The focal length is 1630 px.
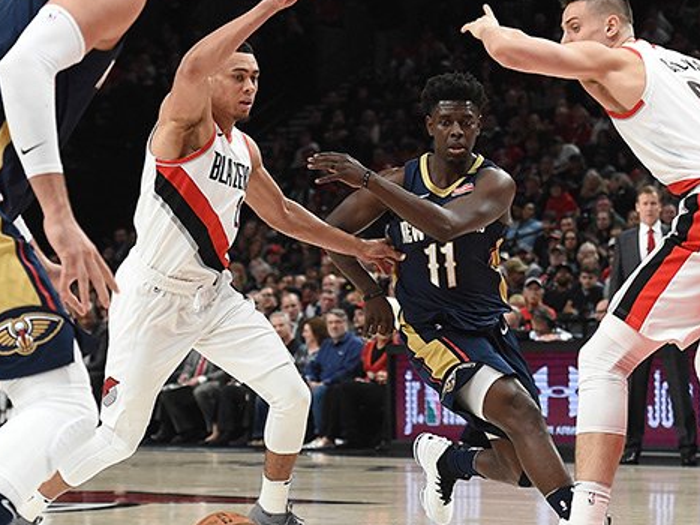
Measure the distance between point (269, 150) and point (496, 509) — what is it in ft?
52.9

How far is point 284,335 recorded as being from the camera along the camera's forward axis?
50.6ft

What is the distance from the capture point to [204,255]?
6373mm

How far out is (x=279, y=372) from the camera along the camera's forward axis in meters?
6.44

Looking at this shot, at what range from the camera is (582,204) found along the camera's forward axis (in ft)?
58.9

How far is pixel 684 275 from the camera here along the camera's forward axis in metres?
5.51

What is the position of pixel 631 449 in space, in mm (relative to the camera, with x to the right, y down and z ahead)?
(2235, 1480, 12881)

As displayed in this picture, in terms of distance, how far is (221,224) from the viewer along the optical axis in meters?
6.35

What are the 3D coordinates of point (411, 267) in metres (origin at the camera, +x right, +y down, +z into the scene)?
(0.26, 0.02, 6.95)

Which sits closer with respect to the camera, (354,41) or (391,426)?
(391,426)

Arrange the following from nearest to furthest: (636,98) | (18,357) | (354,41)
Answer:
(18,357), (636,98), (354,41)

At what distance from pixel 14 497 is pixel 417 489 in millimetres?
6484

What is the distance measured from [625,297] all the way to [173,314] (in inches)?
70.9

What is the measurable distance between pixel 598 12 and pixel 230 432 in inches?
430

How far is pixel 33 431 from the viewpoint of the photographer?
4.11 m

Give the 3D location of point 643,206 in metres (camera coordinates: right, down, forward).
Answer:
(2.20, -0.42, 12.15)

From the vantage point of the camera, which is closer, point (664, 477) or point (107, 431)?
point (107, 431)

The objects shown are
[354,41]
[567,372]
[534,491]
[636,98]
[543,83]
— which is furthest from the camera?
[354,41]

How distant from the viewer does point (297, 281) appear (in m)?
17.1

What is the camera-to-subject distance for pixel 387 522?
8.00 meters

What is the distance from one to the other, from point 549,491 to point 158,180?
193 centimetres

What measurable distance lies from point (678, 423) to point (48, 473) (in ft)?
29.9
